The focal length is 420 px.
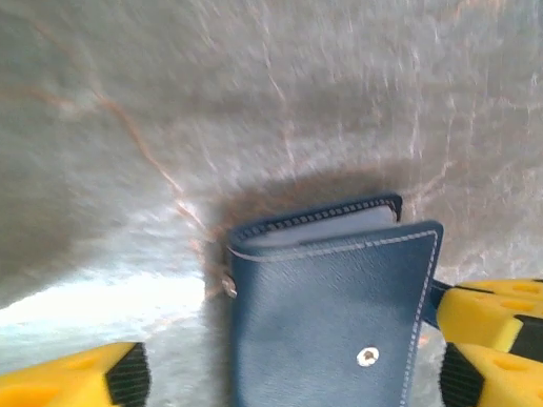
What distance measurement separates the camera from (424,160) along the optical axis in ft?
0.55

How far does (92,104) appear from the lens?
10.1cm

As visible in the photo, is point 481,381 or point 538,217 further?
point 538,217

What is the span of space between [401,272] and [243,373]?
6.4 cm

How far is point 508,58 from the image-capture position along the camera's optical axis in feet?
0.57

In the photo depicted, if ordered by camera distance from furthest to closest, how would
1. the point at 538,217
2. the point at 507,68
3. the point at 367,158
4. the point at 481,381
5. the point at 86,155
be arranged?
the point at 538,217, the point at 507,68, the point at 367,158, the point at 86,155, the point at 481,381

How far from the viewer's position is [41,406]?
7.2 centimetres

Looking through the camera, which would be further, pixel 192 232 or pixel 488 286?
pixel 488 286

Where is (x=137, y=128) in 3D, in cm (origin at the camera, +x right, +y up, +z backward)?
(-3.4, 1.9, -10.8)

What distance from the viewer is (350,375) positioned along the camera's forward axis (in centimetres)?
15.4

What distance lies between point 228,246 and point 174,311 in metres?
0.03

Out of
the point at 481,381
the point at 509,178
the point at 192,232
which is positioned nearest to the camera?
the point at 481,381

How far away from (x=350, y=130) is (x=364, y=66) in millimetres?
22

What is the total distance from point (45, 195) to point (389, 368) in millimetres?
138

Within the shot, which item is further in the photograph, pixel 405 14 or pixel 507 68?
pixel 507 68

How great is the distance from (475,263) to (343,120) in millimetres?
129

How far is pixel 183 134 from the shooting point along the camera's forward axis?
11.4 cm

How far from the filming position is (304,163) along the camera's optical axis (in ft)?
0.45

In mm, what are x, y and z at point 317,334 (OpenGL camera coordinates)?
(16, -45, -139)

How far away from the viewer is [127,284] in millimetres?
121

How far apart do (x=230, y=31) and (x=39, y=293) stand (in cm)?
8.6

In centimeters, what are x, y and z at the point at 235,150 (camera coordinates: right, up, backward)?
(-1.1, 1.6, -12.4)

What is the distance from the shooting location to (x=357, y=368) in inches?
6.08
